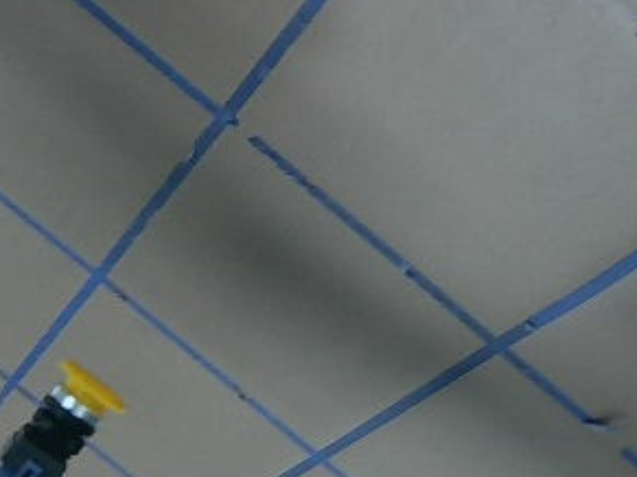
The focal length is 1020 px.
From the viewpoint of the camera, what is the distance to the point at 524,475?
0.774m

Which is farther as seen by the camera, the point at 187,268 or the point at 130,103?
the point at 187,268

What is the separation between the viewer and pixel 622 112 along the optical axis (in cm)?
54.4

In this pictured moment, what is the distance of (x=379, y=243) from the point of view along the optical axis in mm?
683

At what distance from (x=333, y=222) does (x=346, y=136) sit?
2.96 inches

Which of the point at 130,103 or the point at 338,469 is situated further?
the point at 338,469

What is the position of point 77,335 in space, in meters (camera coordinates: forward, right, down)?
(0.916, -0.215, 0.086)

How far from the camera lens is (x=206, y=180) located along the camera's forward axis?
715mm

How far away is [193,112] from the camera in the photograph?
67.7cm

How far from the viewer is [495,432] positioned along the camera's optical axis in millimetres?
756

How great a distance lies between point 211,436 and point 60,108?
0.347 meters

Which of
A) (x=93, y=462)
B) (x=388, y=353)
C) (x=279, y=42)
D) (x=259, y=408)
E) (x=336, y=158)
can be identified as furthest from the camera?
(x=93, y=462)

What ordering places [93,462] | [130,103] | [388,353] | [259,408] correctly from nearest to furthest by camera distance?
1. [130,103]
2. [388,353]
3. [259,408]
4. [93,462]

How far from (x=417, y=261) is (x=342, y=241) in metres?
0.054

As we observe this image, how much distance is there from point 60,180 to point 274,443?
0.292 metres

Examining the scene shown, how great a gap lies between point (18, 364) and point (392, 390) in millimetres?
408

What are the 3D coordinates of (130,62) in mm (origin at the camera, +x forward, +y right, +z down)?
(673, -126, -118)

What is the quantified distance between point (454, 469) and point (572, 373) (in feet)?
0.532

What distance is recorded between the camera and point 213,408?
0.896 meters

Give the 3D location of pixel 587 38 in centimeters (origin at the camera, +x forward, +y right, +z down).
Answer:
(52.5, 14.0, -10.4)

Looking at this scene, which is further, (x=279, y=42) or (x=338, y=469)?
(x=338, y=469)

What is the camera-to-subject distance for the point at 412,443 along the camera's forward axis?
80.7 cm

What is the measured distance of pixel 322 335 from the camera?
770 mm
